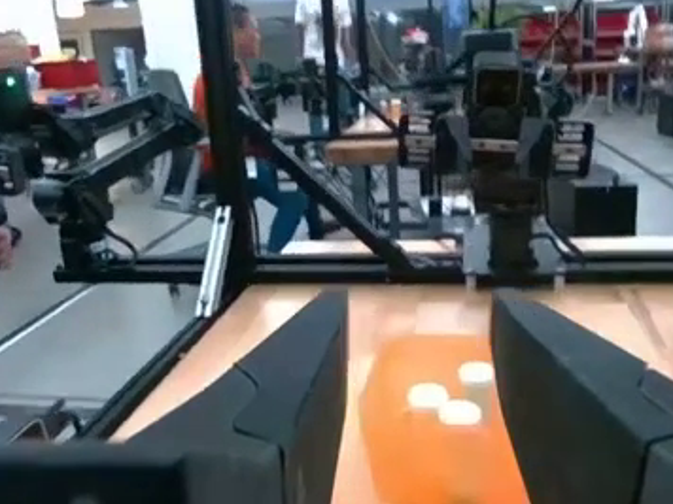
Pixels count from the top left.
How much distance separates the camera from the spot at (x=481, y=482) (feet)? Return JSON.
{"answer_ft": 1.3}
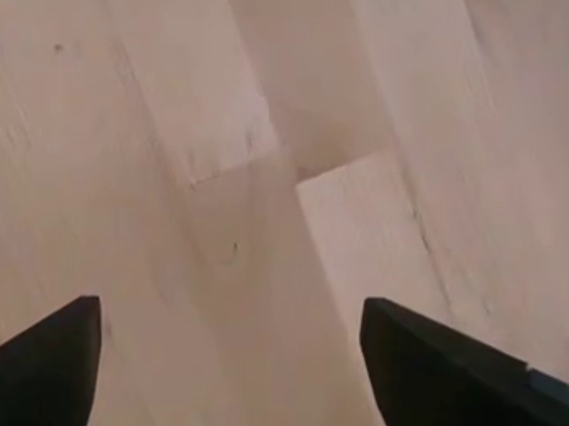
How much distance separates the camera from the spot at (x=341, y=117) (feet)? Return JSON.
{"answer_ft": 0.8}
